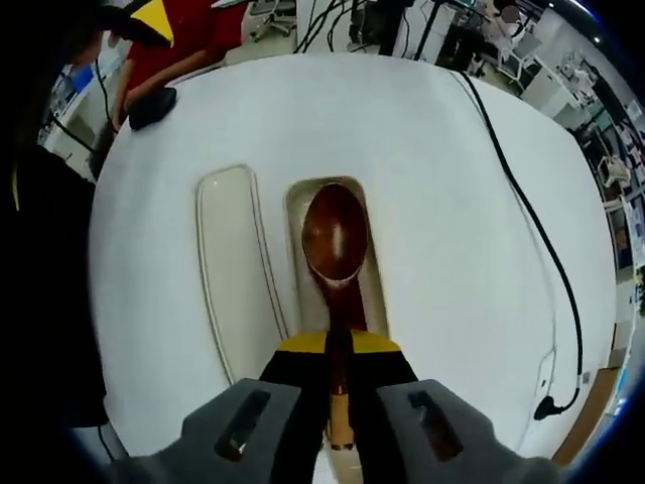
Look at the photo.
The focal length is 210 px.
What's the camera depth reading for the spot at [378, 294]?

13.9 centimetres

Where along the depth axis is the spot at [259, 72], counting from the camera?

20.8 centimetres

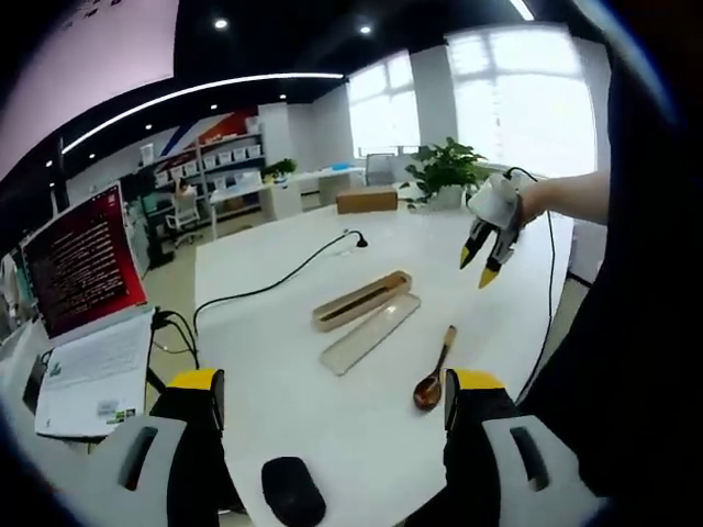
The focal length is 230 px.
What's the camera depth reading for the spot at [337, 132]?

443.8 centimetres

Where along the depth axis is the spot at [182, 157], counting from the camera?

390.7 centimetres

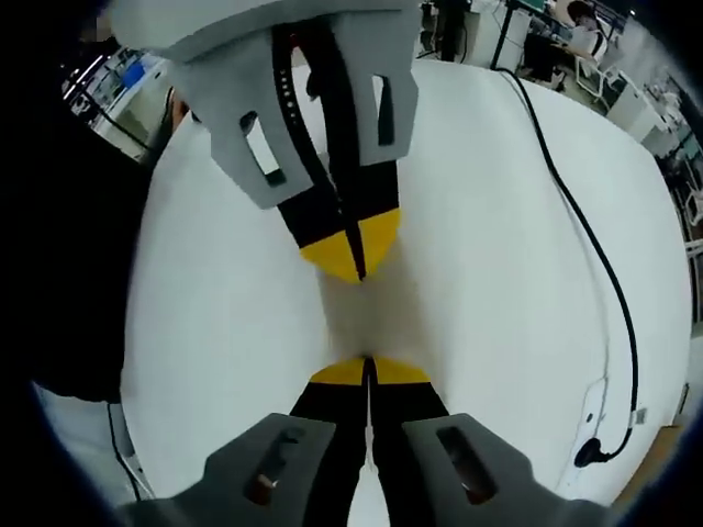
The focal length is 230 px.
What's the camera depth reading for the spot at [382, 231]?

10.5 centimetres

Where along the depth axis is the spot at [305, 343], counting from the camera?

15.4 centimetres

